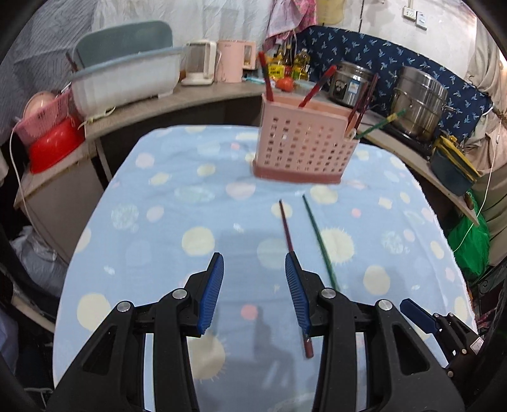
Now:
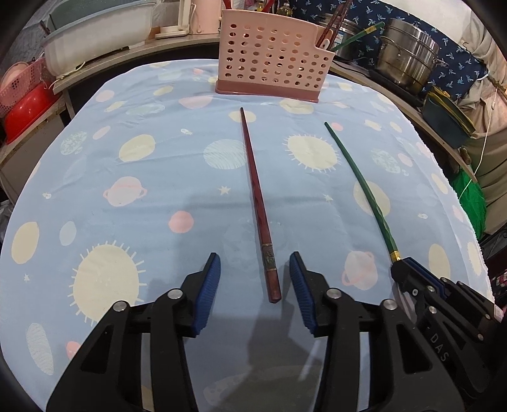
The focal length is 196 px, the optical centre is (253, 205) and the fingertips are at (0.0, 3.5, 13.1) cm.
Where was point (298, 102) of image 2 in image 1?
[325, 188]
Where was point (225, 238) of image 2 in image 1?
[279, 323]
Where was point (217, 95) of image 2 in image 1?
[257, 182]
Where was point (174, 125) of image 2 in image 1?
[226, 219]
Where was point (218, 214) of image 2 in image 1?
[273, 306]
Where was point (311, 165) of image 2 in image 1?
[335, 259]
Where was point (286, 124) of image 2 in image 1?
[317, 218]
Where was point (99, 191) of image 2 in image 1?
[174, 282]
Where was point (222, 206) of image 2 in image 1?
[276, 300]
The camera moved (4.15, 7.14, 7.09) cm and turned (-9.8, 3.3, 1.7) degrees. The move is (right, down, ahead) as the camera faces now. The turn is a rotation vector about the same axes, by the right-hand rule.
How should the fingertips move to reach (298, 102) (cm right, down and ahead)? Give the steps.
Match in image 1: (325, 188)
Lens distortion: too large to triangulate
Depth by eye ≈ 28.2 cm
Right of the camera ≈ 7.4 cm
Down from the camera ≈ -17.0 cm
Offset = (right, down, depth) - fingertips = (7.4, -17.0, 28.2) - (0.0, 3.5, 13.1) = (7.4, -20.5, 15.1) cm
Between the fingers? no
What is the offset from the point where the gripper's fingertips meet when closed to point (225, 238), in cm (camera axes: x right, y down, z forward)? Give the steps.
Match in image 1: (279, 323)
Lens distortion: too large to triangulate
Depth by eye ≈ 13.7 cm
Right of the camera = (x - centre x) * depth / focal length = (225 - 253) * 13.7 / 196 = -2.0 cm
Down from the camera = (y - centre y) * depth / focal length = (238 - 205) * 13.7 / 196 = 2.3 cm
Offset = (right, down, depth) - fingertips = (-2.0, 2.3, 13.7) - (0.0, 3.5, 13.1) = (-2.0, -1.2, 0.6) cm
Between the fingers? maybe
